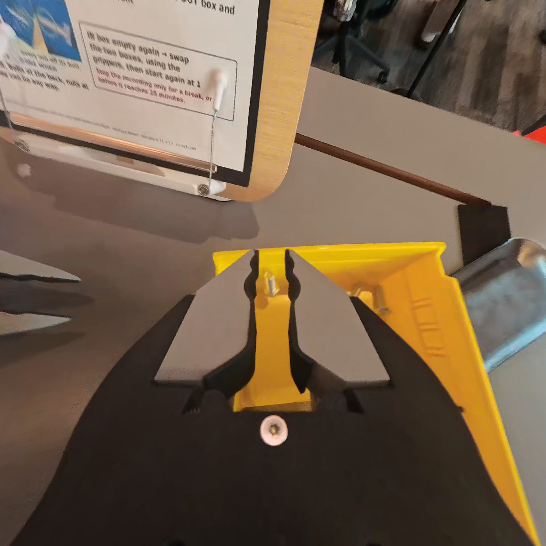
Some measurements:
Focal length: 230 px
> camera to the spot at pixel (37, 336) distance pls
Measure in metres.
~0.266 metres
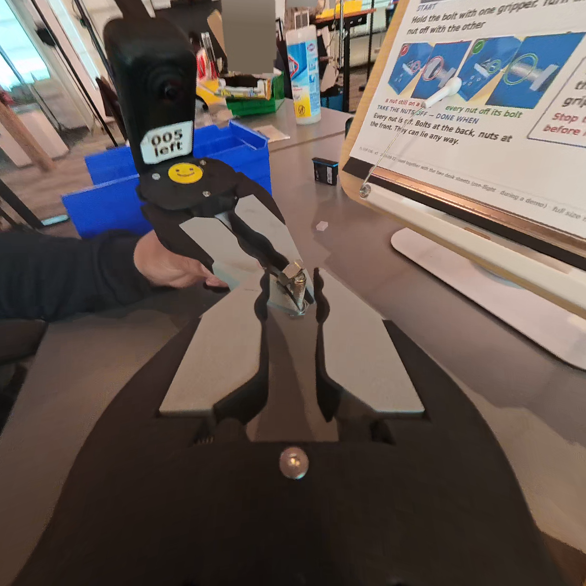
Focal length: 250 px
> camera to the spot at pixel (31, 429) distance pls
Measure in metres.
~0.206 metres
